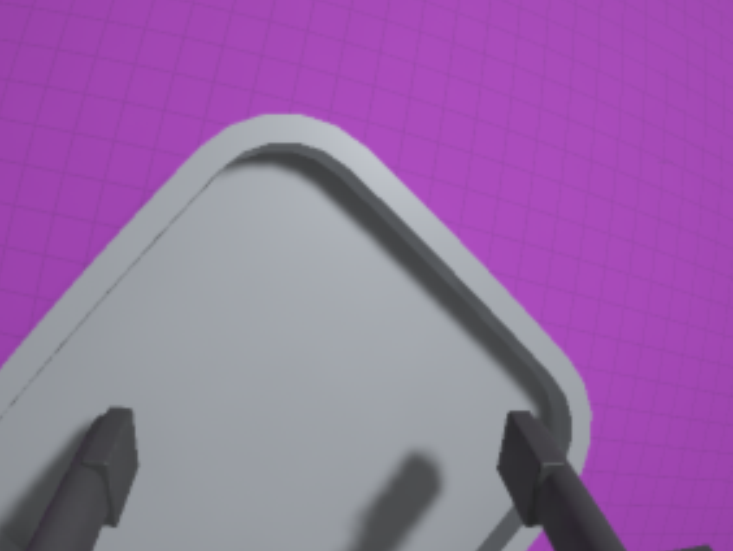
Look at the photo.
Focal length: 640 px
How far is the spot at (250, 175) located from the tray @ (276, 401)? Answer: 6.5cm
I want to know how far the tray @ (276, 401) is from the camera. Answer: 17.8cm
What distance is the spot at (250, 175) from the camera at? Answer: 17.8cm
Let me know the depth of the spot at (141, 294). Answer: 16.7cm
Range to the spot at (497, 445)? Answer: 20.1cm
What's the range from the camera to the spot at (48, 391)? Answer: 15.8cm
